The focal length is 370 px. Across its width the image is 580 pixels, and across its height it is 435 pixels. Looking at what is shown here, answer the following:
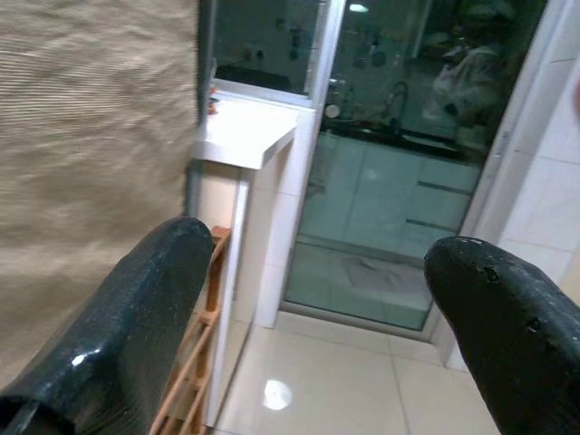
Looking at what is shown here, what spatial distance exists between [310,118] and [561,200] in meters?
0.787

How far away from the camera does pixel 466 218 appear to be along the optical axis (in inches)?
50.14

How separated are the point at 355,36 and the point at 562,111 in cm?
62.4

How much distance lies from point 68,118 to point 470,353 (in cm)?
26.1

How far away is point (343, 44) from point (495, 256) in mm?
1191

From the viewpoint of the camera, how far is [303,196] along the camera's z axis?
1262mm

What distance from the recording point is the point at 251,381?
1.118m

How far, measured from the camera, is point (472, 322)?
85mm

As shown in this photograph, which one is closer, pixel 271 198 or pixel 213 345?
pixel 213 345

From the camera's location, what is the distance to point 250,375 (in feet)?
3.724

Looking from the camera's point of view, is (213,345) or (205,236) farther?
(213,345)

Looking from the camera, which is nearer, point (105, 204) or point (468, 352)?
point (468, 352)

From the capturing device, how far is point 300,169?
1155 millimetres

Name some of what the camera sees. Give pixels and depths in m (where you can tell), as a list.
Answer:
- woven panel [91,154]: 0.270 m
- white ledge [250,136]

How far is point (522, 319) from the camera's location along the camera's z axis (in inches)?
2.62

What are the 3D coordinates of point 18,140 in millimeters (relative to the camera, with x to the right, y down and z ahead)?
(-154, -41, 211)

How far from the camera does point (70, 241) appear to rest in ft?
0.878

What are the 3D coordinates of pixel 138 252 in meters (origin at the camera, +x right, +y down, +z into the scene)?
(-0.031, 0.008, 0.077)
